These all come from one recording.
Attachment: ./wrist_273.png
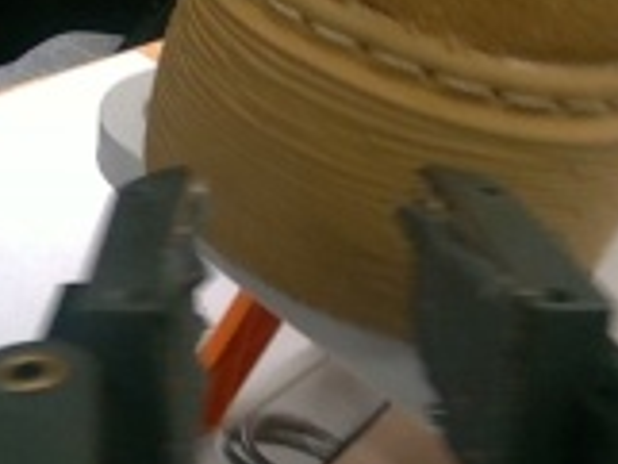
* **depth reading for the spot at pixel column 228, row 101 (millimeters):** 125
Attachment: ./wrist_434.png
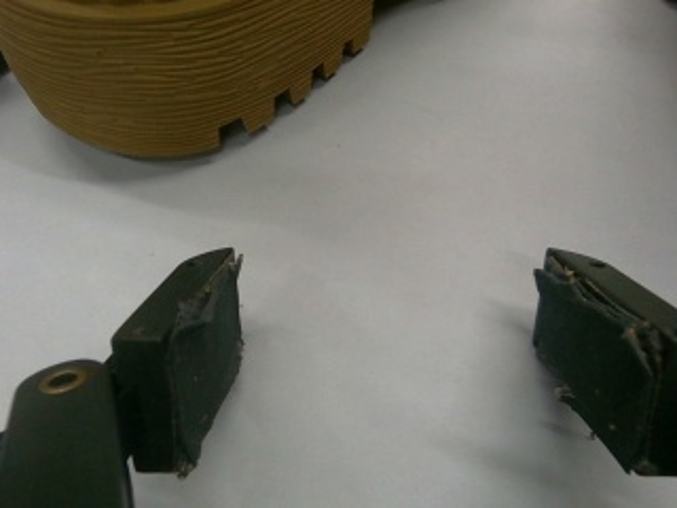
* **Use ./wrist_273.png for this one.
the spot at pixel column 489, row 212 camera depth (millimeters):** 88
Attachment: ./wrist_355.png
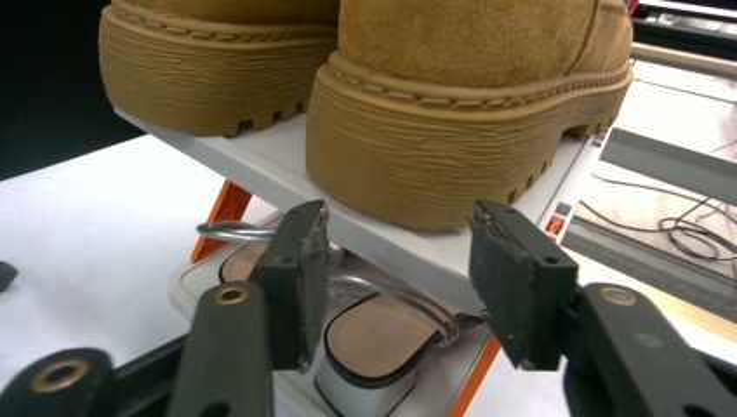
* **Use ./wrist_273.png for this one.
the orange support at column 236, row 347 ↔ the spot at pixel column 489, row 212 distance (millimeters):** 210
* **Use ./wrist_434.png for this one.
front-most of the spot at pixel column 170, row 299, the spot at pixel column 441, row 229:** spot at pixel column 170, row 299
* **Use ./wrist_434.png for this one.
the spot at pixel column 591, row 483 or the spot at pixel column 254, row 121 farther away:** spot at pixel column 254, row 121
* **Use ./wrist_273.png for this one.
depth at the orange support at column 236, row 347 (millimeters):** 289
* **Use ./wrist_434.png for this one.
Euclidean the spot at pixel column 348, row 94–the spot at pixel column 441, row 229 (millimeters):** 62
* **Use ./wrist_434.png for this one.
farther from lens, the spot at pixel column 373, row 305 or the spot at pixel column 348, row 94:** spot at pixel column 348, row 94
